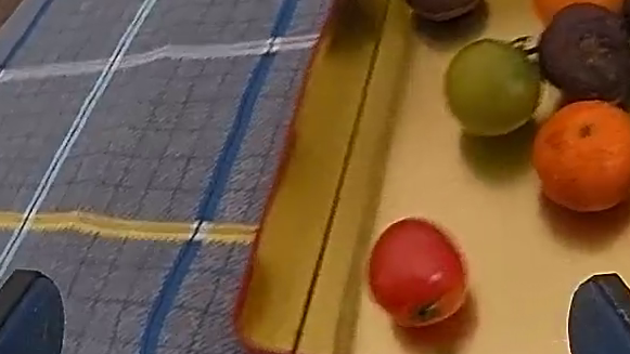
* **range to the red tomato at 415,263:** 18.9 centimetres
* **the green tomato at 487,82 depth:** 22.5 centimetres
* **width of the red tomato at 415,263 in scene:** 2.9 centimetres
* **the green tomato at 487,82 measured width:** 3.3 centimetres
